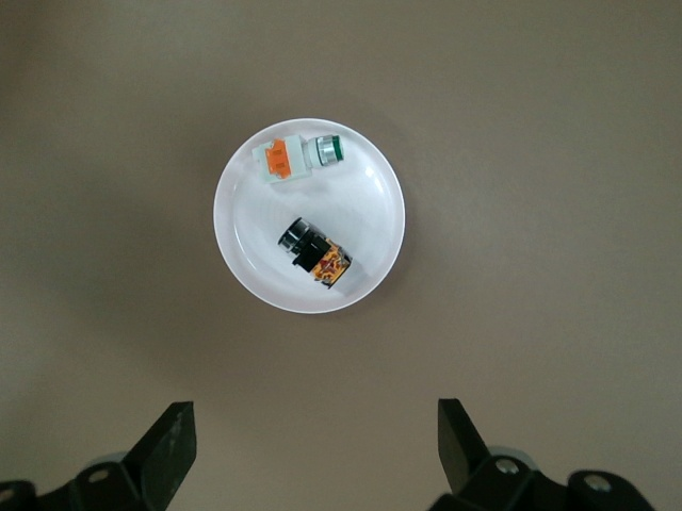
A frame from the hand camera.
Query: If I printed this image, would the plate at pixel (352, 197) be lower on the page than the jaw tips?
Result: no
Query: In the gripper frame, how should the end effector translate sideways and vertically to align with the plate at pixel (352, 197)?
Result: 2.1cm to the right, 8.9cm up
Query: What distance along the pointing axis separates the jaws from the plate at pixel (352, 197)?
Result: 24.4cm
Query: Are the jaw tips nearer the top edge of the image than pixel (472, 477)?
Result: yes
